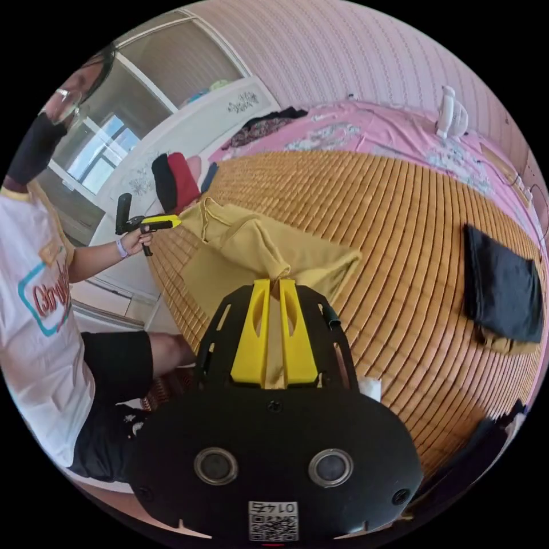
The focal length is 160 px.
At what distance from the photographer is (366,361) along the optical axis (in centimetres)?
23.3

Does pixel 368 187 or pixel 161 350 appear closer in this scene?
pixel 368 187

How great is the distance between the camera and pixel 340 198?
0.395 m

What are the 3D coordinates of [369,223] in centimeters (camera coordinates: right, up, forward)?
(22.3, 13.3, 33.1)

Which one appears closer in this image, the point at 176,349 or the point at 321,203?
the point at 321,203

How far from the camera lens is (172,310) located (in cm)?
50.3

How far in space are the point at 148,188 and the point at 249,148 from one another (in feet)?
2.791

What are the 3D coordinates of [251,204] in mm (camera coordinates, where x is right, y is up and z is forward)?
(-89, 274, 548)

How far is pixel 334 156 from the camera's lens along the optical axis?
1.593 ft

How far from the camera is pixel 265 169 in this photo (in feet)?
2.059

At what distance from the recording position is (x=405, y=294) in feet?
0.808

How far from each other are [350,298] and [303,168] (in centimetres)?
51.7

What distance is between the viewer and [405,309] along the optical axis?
236 mm

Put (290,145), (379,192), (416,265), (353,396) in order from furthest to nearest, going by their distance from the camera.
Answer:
(290,145)
(379,192)
(416,265)
(353,396)

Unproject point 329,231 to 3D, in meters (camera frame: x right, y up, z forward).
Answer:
(0.132, 0.116, 0.370)

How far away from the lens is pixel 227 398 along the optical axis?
4.5 cm

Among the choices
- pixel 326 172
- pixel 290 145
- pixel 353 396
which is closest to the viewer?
pixel 353 396

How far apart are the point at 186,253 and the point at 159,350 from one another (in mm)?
394

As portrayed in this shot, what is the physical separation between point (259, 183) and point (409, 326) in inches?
26.65

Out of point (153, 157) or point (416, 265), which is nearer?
point (416, 265)

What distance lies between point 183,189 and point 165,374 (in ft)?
3.031

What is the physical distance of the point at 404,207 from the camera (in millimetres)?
304

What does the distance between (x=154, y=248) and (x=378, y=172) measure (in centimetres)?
117.4
